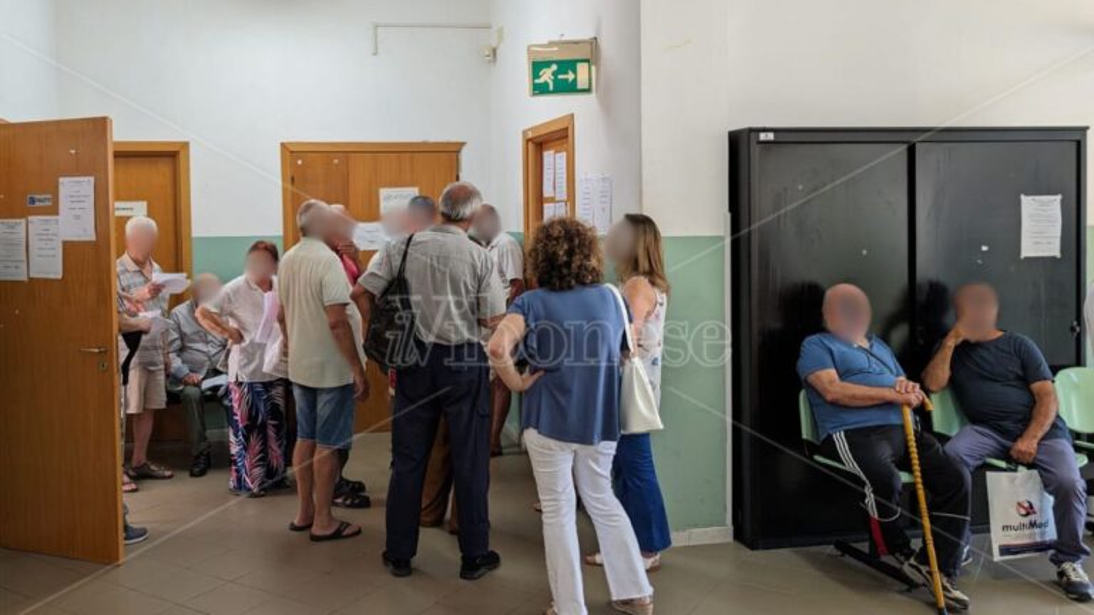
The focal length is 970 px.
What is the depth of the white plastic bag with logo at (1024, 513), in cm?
369.7
